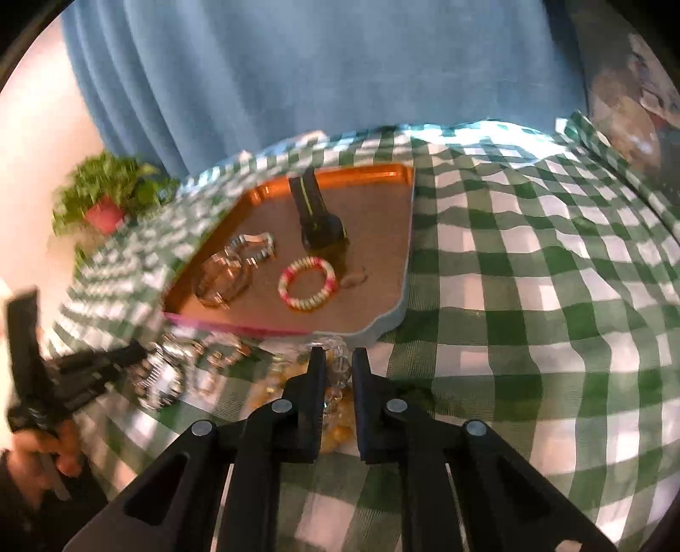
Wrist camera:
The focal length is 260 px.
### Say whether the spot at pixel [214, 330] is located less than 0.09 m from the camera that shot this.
No.

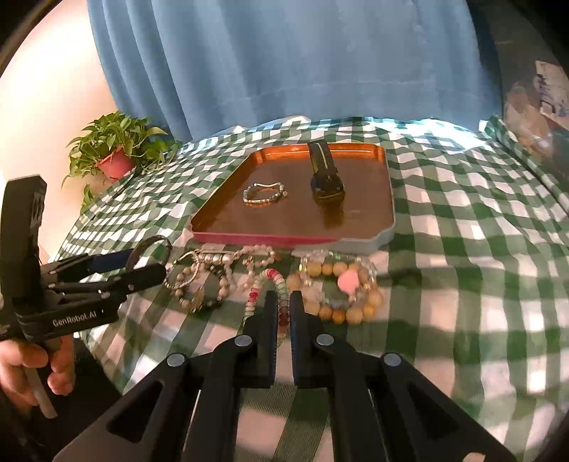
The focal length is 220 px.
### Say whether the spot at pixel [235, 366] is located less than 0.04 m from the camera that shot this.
No.

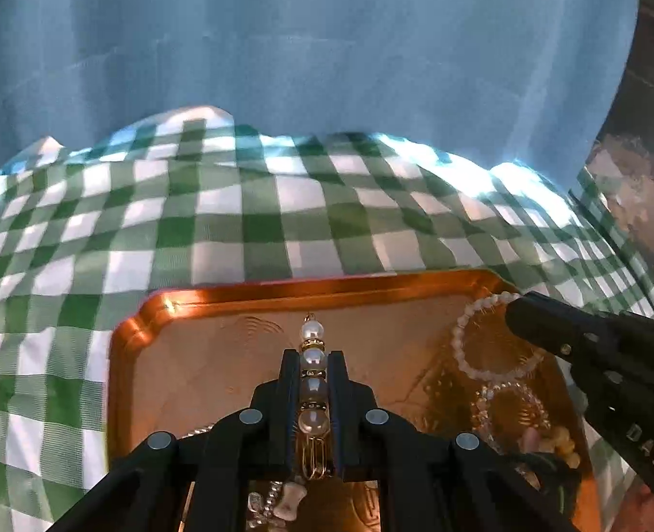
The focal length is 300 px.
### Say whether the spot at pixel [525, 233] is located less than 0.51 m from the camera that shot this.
Yes.

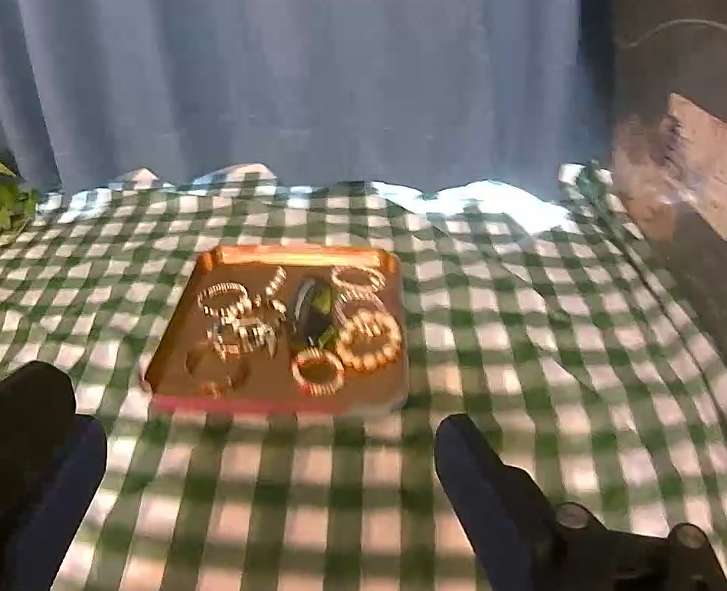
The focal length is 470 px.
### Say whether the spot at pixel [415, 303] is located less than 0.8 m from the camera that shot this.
Yes.

